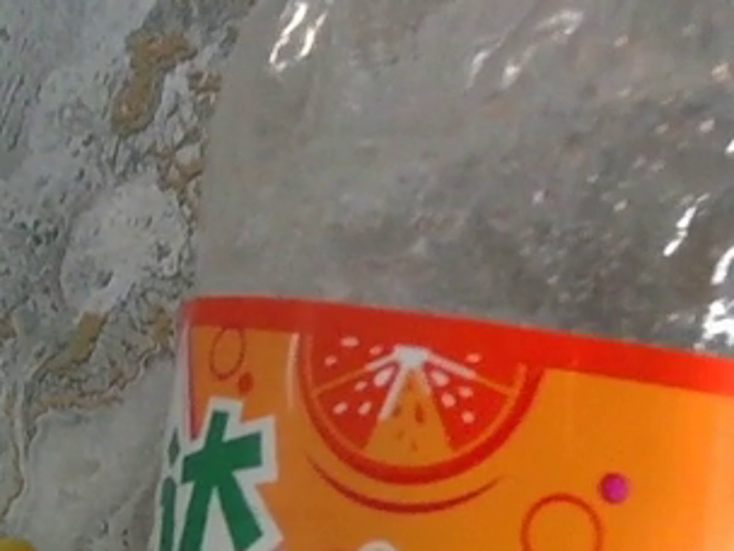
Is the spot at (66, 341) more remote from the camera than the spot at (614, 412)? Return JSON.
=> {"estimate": true}
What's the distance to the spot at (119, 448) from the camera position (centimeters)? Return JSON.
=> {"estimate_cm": 11.4}
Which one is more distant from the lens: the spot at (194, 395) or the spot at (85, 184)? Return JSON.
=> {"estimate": "spot at (85, 184)"}
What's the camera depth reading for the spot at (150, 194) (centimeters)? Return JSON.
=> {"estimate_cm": 11.3}
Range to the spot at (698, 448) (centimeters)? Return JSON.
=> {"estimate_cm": 4.8}
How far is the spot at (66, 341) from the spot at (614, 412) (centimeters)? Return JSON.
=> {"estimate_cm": 8.2}
